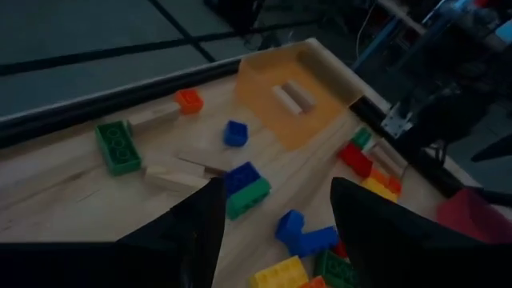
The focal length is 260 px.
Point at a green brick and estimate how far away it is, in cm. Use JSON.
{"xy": [116, 147], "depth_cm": 30.1}
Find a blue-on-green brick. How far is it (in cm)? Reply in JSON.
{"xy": [247, 188], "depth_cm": 33.4}
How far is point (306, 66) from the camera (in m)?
0.643
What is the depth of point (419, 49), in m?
2.179
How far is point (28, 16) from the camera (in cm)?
144.1
